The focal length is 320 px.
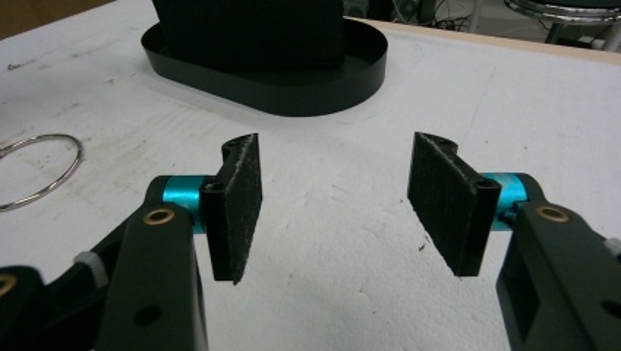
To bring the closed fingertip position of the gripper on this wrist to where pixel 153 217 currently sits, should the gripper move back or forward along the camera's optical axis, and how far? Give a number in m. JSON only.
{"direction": "back", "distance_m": 0.039}

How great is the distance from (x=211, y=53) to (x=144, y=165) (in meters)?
0.154

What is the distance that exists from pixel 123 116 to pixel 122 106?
0.021m

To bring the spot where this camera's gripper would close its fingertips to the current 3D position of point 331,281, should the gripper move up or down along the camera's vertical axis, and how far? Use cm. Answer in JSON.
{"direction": "down", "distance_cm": 4.9}

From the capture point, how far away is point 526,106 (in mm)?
263

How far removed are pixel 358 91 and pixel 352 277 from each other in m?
0.165

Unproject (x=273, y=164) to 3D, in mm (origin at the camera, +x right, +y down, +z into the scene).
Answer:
(-27, -8, 236)

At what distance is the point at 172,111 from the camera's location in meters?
0.301

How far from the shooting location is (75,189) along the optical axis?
234mm

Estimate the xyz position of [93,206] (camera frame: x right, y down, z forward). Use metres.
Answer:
(-0.151, 0.022, 0.220)

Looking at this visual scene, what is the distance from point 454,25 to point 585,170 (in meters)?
1.917

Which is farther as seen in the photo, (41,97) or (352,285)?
(41,97)

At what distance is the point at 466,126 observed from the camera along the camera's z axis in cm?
24.9

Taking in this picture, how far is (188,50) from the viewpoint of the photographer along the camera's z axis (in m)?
0.337

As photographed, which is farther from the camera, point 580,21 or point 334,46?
point 580,21

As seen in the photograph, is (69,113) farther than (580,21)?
No

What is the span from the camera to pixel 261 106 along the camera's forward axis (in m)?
0.284

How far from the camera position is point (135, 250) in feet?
0.205

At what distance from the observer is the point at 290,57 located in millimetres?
333

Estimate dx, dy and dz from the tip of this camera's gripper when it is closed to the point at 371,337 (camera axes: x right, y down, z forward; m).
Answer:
(0.019, 0.068, 0.033)

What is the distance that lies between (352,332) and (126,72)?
38.1cm

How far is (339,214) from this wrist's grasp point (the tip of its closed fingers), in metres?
0.088

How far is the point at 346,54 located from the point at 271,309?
0.948ft

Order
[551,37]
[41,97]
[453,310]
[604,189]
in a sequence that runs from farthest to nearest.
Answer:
[551,37] > [41,97] > [604,189] > [453,310]

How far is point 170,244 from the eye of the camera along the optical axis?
0.064m

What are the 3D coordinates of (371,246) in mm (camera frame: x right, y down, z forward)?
(34, 40, 180)

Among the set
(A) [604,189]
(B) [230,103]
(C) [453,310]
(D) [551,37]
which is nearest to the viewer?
(C) [453,310]
